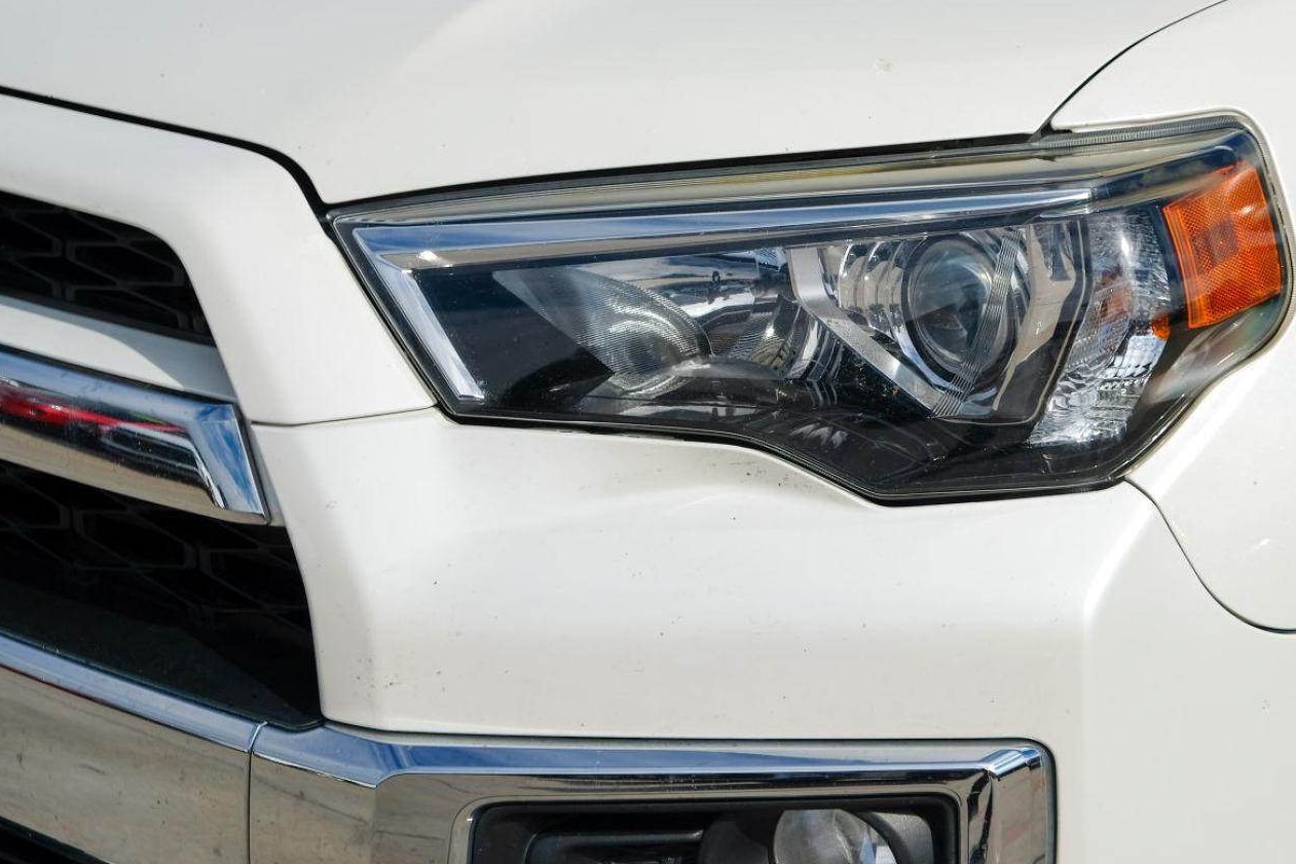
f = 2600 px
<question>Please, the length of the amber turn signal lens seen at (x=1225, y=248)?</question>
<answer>0.09 m.</answer>
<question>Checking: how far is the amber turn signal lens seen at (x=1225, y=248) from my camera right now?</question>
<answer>1.52 m.</answer>
